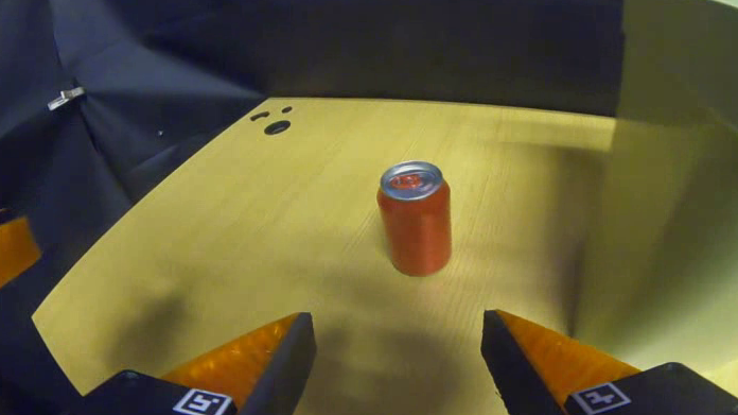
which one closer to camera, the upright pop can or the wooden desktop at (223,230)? The upright pop can, I think.
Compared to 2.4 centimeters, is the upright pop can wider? Yes
